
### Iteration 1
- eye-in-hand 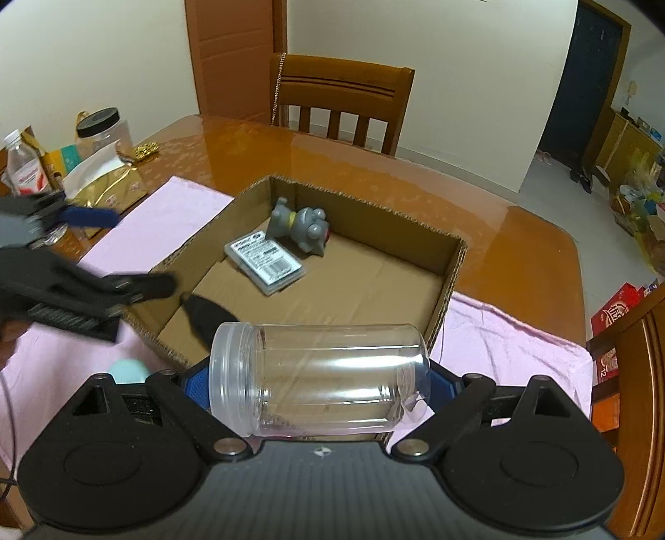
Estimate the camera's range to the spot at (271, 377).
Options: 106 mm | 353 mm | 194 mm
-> 106 mm

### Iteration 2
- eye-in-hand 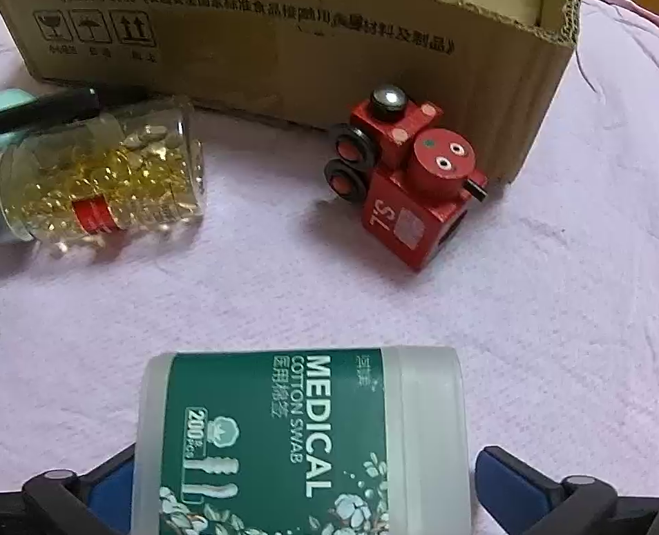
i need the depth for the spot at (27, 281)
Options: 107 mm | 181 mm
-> 181 mm
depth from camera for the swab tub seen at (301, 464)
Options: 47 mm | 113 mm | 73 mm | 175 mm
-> 113 mm
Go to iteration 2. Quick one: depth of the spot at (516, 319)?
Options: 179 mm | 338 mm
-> 179 mm
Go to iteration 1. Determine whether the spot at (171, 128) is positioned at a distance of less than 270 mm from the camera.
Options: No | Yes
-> No
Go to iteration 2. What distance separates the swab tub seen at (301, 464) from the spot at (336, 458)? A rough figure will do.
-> 8 mm
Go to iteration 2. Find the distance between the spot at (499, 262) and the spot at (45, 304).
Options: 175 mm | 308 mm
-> 175 mm
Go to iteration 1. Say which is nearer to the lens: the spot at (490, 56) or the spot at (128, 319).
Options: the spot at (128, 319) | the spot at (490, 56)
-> the spot at (128, 319)
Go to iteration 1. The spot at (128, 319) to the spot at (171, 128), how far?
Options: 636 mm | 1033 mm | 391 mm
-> 636 mm
